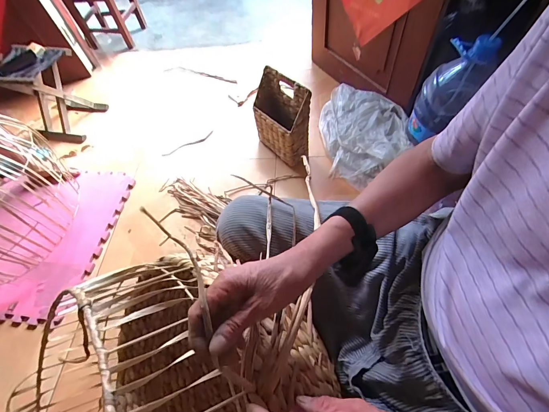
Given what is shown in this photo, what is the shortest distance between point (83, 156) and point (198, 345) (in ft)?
4.545

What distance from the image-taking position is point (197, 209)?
108.7 centimetres

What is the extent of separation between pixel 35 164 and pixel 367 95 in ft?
4.070

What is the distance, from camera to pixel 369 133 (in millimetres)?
1140

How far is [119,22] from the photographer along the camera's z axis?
65.78 inches

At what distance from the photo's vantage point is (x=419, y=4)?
863 millimetres

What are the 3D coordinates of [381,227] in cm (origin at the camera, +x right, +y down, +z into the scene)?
(14.0, 2.8, 38.5)

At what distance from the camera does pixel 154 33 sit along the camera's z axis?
183.1 centimetres

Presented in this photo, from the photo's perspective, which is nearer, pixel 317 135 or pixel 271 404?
pixel 271 404

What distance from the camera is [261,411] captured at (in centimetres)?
29.0

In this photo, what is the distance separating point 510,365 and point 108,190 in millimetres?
1264

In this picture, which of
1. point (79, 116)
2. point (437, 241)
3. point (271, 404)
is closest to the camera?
point (271, 404)

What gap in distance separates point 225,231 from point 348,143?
790 millimetres

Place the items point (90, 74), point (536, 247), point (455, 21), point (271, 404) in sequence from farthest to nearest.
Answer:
1. point (90, 74)
2. point (455, 21)
3. point (271, 404)
4. point (536, 247)

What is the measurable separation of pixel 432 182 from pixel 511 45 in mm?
708

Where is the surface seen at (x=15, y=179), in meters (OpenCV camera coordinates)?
(-0.750, -0.077, 0.850)

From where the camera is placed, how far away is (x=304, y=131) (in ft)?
3.323

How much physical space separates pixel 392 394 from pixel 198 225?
814 millimetres

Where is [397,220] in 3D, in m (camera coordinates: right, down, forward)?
(0.166, 0.020, 0.395)

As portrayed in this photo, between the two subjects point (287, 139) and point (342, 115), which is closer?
point (287, 139)

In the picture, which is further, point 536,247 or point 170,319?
point 170,319

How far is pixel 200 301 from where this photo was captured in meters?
0.298

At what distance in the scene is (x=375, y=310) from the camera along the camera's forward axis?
1.547 ft
